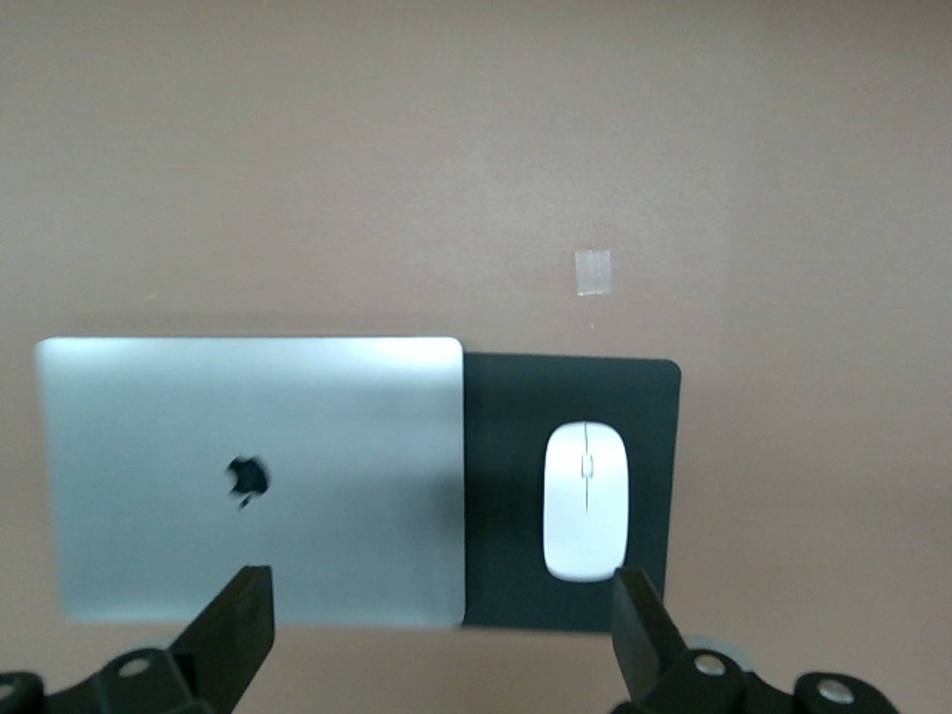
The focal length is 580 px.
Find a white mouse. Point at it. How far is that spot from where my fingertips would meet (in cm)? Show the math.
Where the fingertips would meet: at (444, 581), depth ≈ 16.4 cm
White mouse: at (586, 461), depth ≈ 39.6 cm
Forward = object depth - fingertip depth = 39.6 - 16.4 = 23.2 cm
Right of the fingertips ≈ 8.3 cm
Down from the fingertips ≈ 0.5 cm
Straight-line distance = √(forward² + right² + down²) = √(23.2² + 8.3² + 0.5²) = 24.6 cm
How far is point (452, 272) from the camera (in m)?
0.399
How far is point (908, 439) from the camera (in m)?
0.401
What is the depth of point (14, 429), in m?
0.423
